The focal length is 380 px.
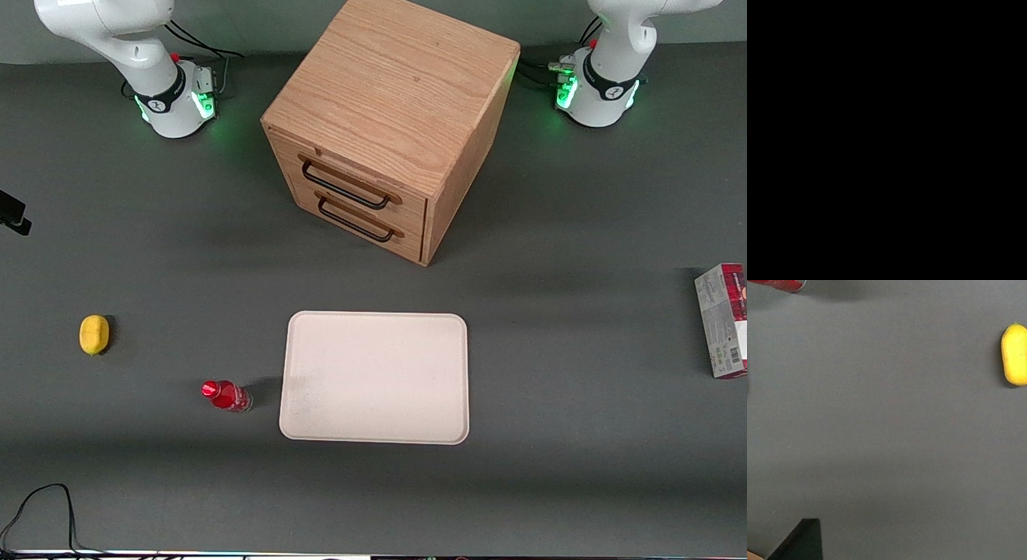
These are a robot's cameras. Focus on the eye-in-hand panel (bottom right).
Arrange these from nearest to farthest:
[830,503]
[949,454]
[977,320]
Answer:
[977,320] → [949,454] → [830,503]

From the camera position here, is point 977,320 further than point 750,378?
No

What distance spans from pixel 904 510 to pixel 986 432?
7.09 inches

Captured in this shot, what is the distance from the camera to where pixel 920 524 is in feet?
2.00

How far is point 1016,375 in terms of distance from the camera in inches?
19.55

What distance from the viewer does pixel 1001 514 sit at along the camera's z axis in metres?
0.58

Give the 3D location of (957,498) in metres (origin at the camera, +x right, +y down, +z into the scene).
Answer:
(0.112, 0.124, 0.589)

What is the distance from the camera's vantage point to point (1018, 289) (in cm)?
51.2

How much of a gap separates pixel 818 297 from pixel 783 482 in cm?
29.3

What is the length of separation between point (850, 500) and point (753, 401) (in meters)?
0.21

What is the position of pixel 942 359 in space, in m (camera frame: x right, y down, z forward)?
(0.084, -0.091, 0.551)

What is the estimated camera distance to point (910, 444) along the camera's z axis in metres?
0.58

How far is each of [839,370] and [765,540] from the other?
0.31 meters

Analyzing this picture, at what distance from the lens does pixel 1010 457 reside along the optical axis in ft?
1.84

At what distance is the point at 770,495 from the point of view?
2.096 ft

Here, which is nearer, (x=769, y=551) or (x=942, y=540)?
(x=942, y=540)

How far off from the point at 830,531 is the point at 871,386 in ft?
0.81

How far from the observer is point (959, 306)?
0.53 metres

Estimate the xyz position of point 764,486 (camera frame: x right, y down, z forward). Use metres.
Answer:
(-0.190, 0.104, 0.638)

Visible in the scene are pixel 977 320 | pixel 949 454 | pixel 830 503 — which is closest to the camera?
pixel 977 320

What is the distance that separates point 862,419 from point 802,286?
21.5 cm

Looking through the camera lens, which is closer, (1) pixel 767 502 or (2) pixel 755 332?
(2) pixel 755 332

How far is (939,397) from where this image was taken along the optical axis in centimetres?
56.3
